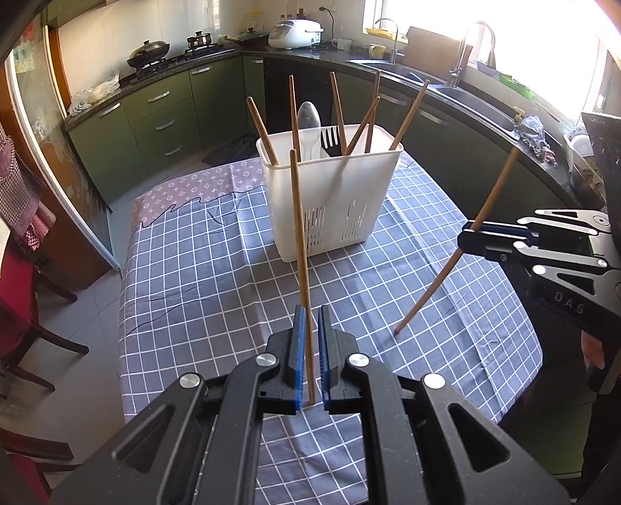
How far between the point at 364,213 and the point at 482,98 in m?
1.184

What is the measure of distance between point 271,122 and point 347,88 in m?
0.775

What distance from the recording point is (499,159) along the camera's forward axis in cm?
56.1

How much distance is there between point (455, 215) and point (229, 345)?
42.8 centimetres

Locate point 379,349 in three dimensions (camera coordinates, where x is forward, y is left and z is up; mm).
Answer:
(258, -80, -113)

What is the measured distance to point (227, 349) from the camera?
9.92 inches

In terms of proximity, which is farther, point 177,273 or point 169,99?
point 169,99

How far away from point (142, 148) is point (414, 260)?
1718 millimetres

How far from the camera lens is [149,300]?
27.8 cm

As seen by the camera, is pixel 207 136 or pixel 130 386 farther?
pixel 207 136

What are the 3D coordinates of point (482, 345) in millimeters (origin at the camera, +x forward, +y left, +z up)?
(254, -237, -128)

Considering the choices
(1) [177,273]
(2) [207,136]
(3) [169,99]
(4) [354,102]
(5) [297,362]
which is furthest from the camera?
(2) [207,136]

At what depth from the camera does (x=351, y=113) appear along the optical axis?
3.134 ft

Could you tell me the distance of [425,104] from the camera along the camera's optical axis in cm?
66.4

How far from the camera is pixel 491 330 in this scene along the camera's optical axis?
10.45 inches

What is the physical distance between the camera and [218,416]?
52 mm

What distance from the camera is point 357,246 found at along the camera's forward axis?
343mm

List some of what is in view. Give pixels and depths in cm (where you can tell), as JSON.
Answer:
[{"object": "wooden chopstick", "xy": [299, 232]}, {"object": "sink", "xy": [481, 103], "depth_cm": 75.1}, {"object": "table", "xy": [194, 271], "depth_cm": 30.9}, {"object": "white slotted utensil holder", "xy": [332, 200], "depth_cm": 24.8}, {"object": "pale spoon", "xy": [308, 122], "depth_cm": 22.7}]
